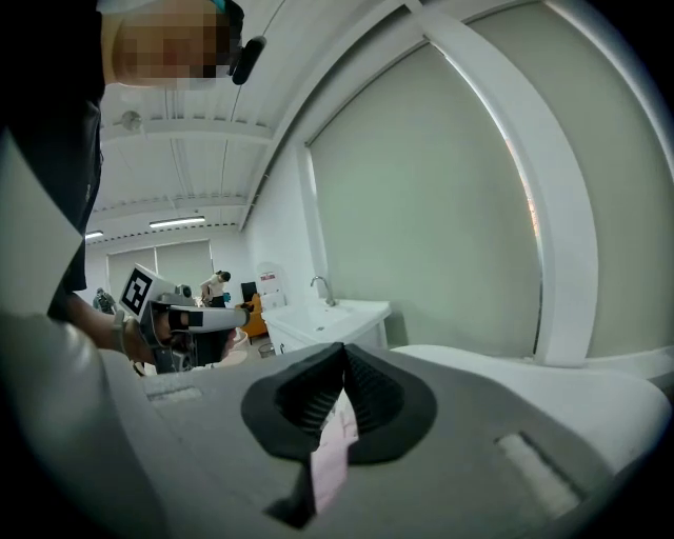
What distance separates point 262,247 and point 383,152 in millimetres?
2882

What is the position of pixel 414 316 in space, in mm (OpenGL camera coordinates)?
(506, -353, -1000)

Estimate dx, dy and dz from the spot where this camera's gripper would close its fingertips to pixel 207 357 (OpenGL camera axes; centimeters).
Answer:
(-15.7, -6.3, -4.1)

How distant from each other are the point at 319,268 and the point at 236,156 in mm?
2239

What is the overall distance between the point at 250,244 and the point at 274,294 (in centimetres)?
277.3

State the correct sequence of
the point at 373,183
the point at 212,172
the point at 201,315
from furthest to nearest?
the point at 212,172
the point at 373,183
the point at 201,315

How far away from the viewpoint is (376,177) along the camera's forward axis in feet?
3.579

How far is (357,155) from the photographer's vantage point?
3.881 ft

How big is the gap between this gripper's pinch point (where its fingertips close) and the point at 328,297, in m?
1.218

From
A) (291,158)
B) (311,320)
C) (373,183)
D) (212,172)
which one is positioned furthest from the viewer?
(212,172)

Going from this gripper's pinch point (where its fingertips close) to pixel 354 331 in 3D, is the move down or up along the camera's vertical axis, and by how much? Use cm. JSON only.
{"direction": "down", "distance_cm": 27.2}

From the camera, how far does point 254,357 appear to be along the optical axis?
2.078 metres

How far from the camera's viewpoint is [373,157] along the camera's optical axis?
3.535ft

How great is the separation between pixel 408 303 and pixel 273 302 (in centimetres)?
193.1

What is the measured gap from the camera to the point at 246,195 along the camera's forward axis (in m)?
3.165

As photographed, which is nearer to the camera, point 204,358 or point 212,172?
point 204,358

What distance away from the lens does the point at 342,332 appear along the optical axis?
0.756 m

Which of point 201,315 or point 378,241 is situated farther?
point 378,241

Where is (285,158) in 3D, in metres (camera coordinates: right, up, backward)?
(-0.721, 1.416, -1.833)

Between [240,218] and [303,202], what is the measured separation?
3824mm

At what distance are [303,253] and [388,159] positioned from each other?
3.938 feet

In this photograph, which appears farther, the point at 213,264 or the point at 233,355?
the point at 213,264

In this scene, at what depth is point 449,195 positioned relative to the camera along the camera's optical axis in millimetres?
750

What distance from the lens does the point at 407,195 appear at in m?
0.941

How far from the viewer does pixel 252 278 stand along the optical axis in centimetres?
488.0

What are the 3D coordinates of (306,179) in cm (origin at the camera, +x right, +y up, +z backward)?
(-37.2, 96.0, -165.0)

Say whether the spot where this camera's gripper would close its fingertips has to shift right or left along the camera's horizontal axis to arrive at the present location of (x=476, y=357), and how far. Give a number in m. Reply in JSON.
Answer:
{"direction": "right", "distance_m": 0.658}
